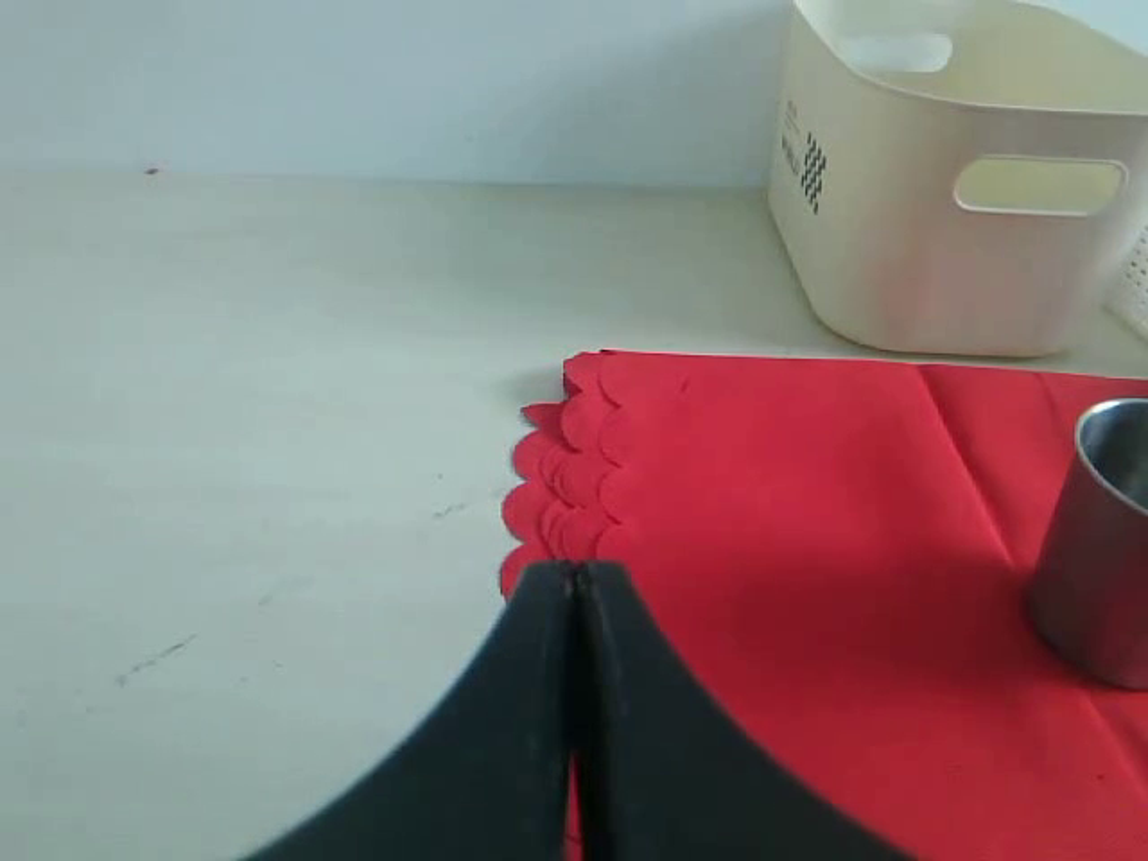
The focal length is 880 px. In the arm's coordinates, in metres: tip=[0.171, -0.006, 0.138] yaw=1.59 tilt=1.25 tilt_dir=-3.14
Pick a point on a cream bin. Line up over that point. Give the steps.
Cream bin: at (949, 178)
Spot straight below the gripper: below the picture
Offset right in the picture ≈ 0.184 m
Offset up in the picture ≈ 0.322 m
Picture right, in the arm's axes = (cos(yaw), sin(yaw)) = (cos(1.59), sin(1.59)) = (-0.019, 1.000)
Picture up, in the arm's axes = (-sin(yaw), cos(yaw)) = (-1.000, -0.019)
Move = offset right × picture right + offset up × picture up = 0.184 × (-0.019, 1.000) + 0.322 × (-1.000, -0.019) = (-0.325, 0.178) m
New position = tip + move = (0.171, -0.006) + (-0.325, 0.178) = (-0.154, 0.172) m
Length of the move = √((-0.325)² + 0.178²) = 0.371 m
Already lined up (within 0.02 m)? 0.371 ≥ 0.02, so no
